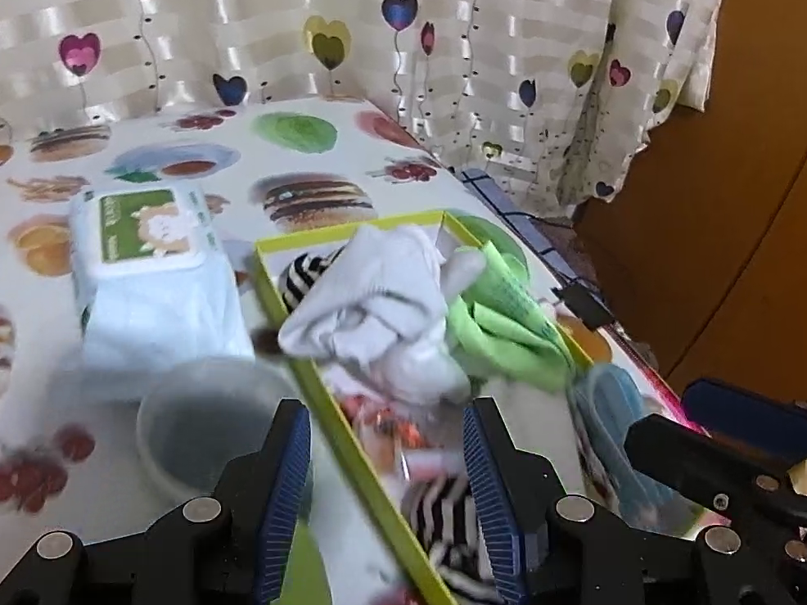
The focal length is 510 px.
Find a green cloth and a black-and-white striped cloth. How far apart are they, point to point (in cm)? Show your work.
Green cloth: at (500, 331), depth ~ 25.4 cm
Black-and-white striped cloth: at (436, 507), depth ~ 20.9 cm
Offset across the image ~ 8.4 cm
Depth offset = 25.4 - 20.9 = 4.5 cm
Straight-line distance = sqrt(offset across the image**2 + depth offset**2) = sqrt(8.4**2 + 4.5**2) = 9.5 cm
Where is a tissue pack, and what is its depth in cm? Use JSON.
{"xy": [150, 268], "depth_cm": 23.1}
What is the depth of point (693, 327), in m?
0.904
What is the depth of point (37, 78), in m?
0.417
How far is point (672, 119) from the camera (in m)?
0.839
